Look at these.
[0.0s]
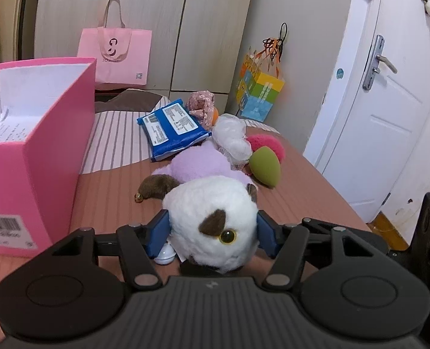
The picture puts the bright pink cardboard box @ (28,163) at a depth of 0.089 metres.
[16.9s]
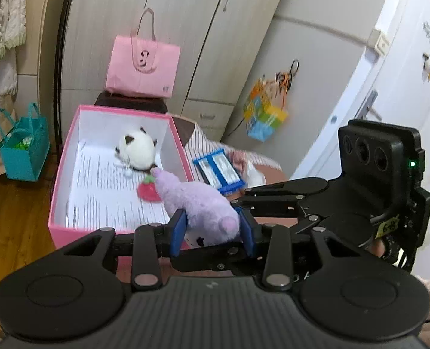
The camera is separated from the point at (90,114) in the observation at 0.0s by 0.296 metres.
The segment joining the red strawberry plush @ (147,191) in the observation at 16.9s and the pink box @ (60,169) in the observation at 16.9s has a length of 0.171 metres.
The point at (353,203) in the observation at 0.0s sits 1.063 metres from the camera.
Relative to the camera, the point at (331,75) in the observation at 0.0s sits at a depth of 0.589 metres.
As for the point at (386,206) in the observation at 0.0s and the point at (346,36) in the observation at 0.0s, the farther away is the point at (386,206) in the observation at 0.0s.
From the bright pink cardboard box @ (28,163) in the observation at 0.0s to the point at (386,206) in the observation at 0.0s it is 1.718 metres.
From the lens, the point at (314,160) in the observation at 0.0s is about 0.779 metres away.
